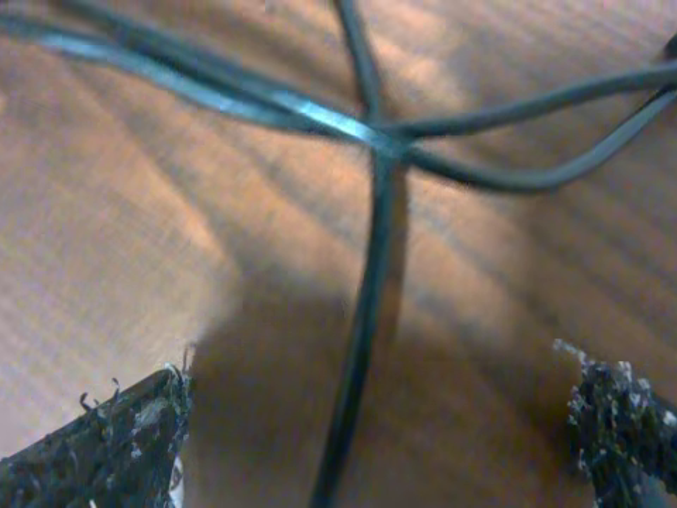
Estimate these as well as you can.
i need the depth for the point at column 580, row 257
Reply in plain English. Depth: 3.9 inches.
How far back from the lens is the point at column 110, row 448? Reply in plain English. Approximately 2.8 inches.
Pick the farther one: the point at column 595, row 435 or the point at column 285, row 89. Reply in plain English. The point at column 285, row 89 is deeper.
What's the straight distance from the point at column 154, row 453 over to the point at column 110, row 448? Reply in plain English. approx 0.5 inches
